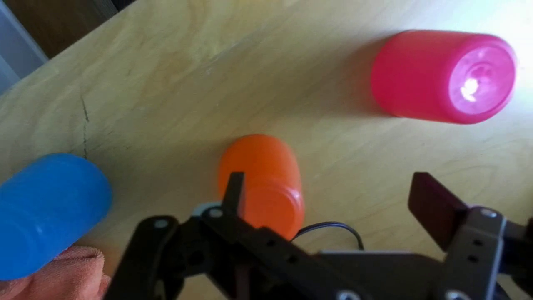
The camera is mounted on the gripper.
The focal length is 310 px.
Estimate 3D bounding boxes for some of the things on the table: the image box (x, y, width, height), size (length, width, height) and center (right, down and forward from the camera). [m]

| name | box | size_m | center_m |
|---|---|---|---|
| pink plastic cup | [371, 30, 146, 94] | [0.061, 0.060, 0.087] | [0.122, -0.058, 0.230] |

